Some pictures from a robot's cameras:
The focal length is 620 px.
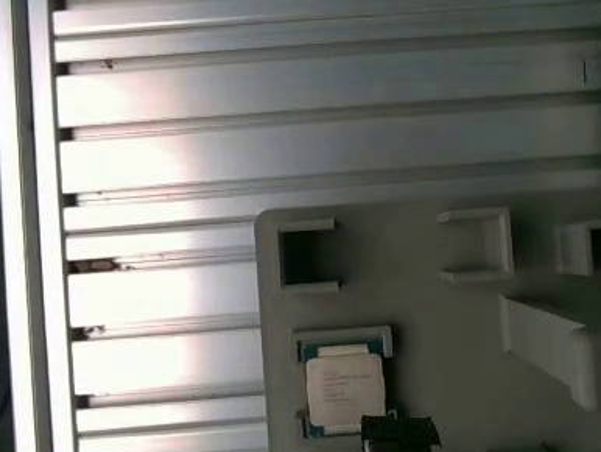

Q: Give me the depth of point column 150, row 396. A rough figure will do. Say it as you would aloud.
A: Thirty-eight centimetres.
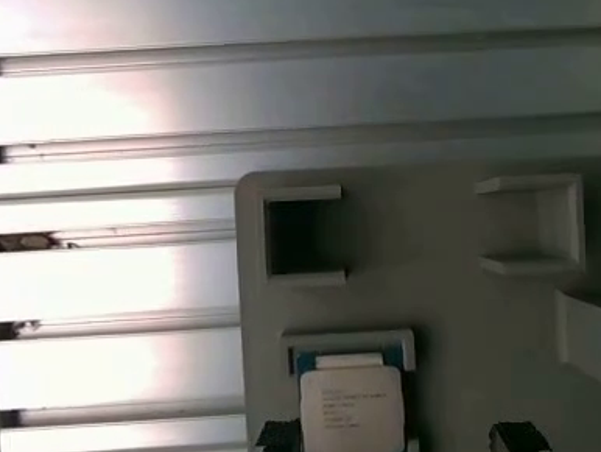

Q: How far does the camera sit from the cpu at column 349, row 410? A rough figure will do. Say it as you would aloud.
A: Twenty-six centimetres.
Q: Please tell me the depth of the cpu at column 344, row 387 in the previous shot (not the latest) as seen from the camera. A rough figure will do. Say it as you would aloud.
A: Thirty-four centimetres.
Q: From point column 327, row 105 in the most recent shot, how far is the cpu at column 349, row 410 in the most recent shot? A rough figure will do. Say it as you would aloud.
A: Thirteen centimetres.
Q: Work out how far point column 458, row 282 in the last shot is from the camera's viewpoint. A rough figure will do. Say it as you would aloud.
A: Twenty-seven centimetres.
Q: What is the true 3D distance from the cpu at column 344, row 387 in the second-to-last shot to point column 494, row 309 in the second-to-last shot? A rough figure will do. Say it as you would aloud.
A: Ten centimetres.
